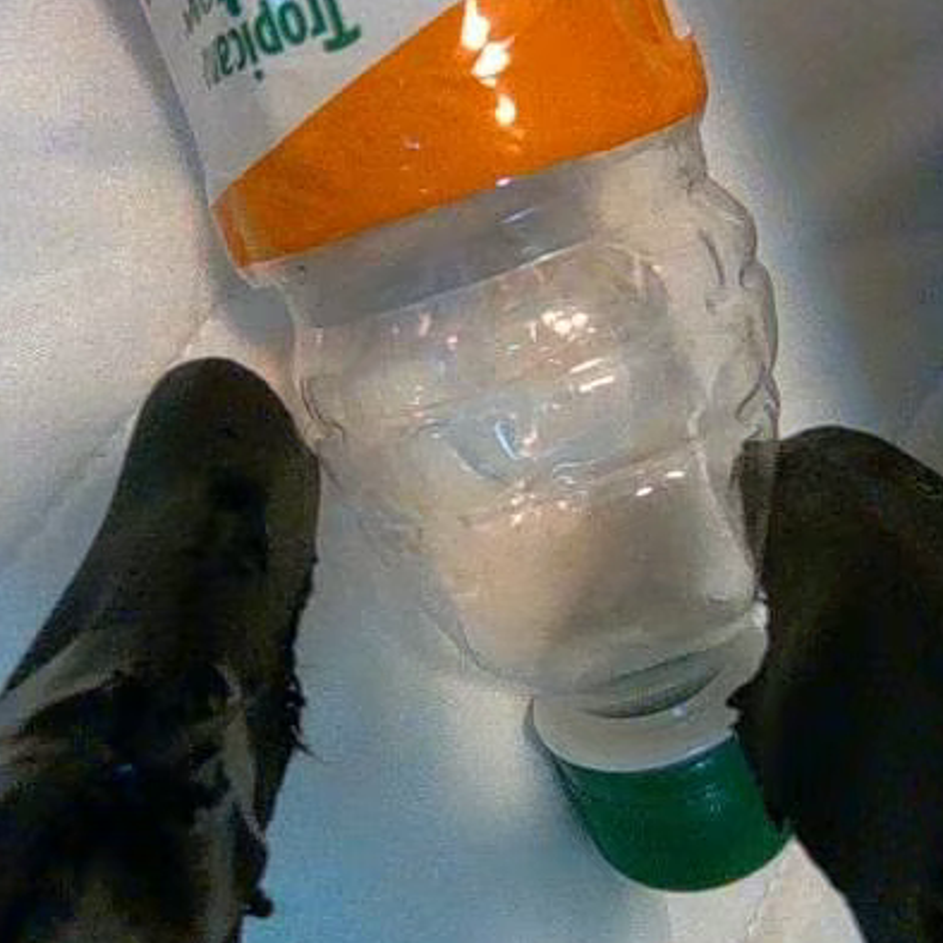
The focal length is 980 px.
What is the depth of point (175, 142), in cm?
10.6
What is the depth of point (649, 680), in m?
0.098
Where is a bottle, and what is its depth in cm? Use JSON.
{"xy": [439, 70], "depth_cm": 7.3}
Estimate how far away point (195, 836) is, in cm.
6.3
